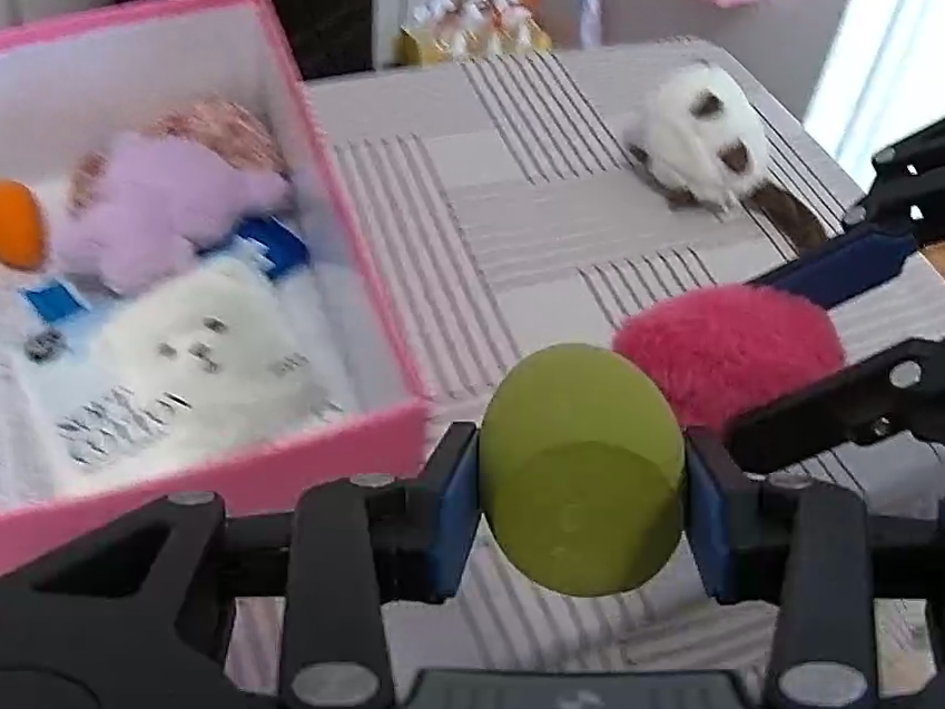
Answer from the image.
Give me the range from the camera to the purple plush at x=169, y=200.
364 millimetres or so.
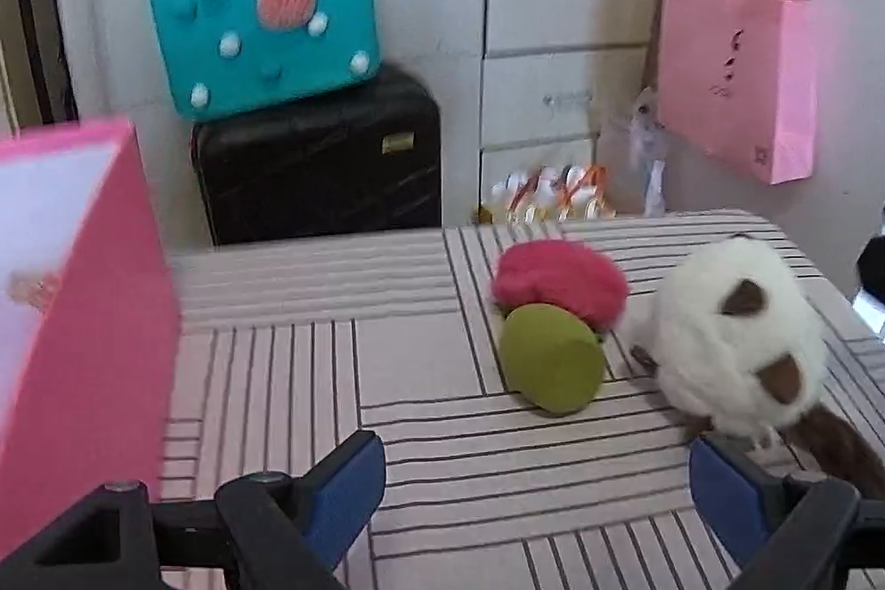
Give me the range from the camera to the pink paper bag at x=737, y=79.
891 millimetres or so.
